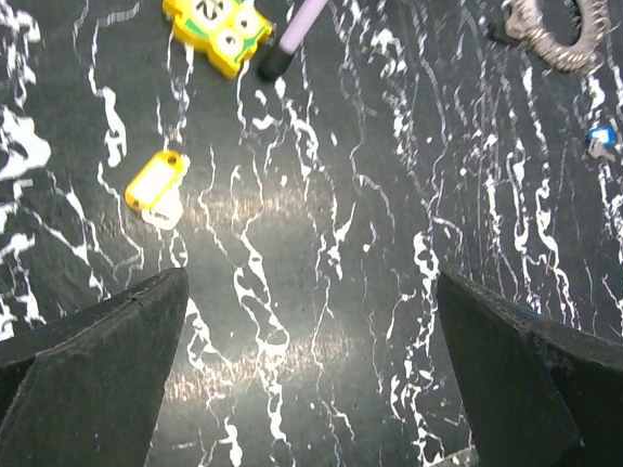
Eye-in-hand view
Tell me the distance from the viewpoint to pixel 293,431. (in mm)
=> 321 mm.
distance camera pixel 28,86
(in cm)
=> Close to 26.9 cm.
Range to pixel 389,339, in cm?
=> 36.2 cm or so.
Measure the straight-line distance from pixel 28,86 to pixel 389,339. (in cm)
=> I'd say 32.2 cm.
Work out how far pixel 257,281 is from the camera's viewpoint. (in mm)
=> Estimated at 320 mm.
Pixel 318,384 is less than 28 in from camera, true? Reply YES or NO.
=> YES.
